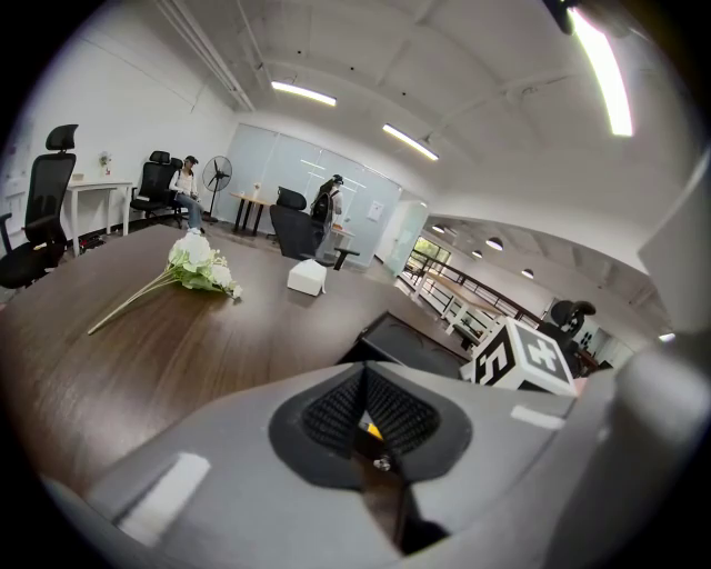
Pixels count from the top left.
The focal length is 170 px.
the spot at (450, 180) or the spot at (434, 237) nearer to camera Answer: the spot at (450, 180)
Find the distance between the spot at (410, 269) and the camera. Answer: 15.6 ft
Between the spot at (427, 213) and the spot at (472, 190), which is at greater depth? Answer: the spot at (427, 213)
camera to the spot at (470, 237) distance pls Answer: 13.9 ft
